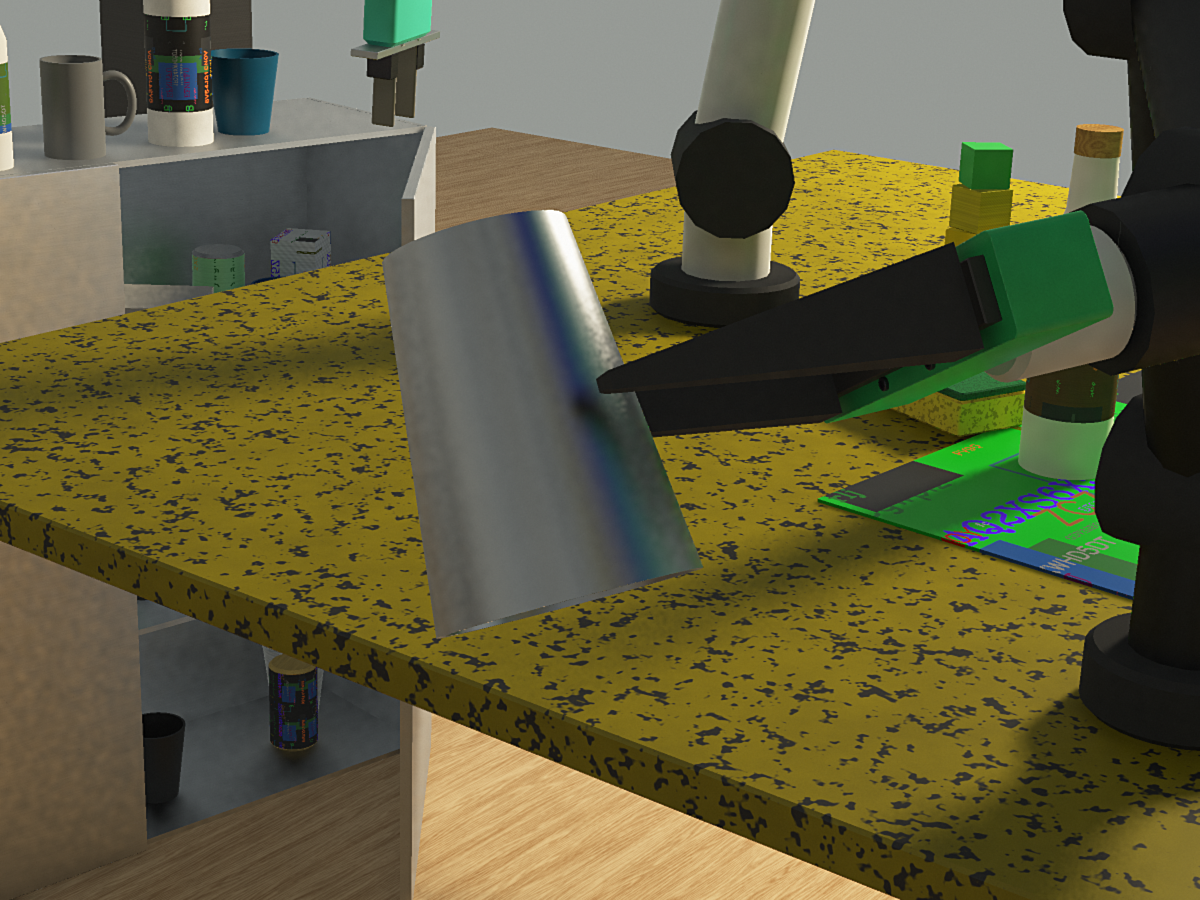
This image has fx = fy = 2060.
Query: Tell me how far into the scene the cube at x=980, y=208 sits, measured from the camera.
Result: Approximately 177.5 cm.
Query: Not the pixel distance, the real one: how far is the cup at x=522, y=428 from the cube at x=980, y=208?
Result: Approximately 125.1 cm.
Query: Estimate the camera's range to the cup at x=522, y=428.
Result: Approximately 59.0 cm.
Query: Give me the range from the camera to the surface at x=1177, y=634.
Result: Approximately 101.2 cm.
